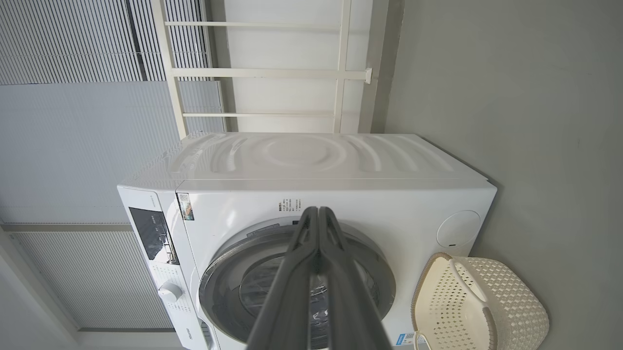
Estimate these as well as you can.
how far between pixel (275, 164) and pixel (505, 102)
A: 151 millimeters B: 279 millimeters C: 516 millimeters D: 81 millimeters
C
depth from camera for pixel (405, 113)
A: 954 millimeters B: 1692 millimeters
A
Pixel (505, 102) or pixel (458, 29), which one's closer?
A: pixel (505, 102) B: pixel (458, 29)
A
